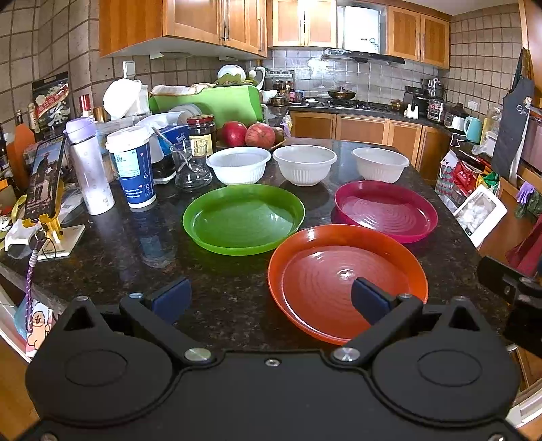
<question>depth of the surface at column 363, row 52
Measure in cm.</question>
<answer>218.3 cm</answer>
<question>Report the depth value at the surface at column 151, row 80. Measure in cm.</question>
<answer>110.7 cm</answer>
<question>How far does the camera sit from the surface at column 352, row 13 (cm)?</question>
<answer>198.1 cm</answer>
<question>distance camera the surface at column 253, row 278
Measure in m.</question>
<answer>0.294 m</answer>
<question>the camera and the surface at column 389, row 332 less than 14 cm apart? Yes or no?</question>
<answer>Yes</answer>
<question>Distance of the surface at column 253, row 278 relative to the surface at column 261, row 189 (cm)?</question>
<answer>20.2 cm</answer>
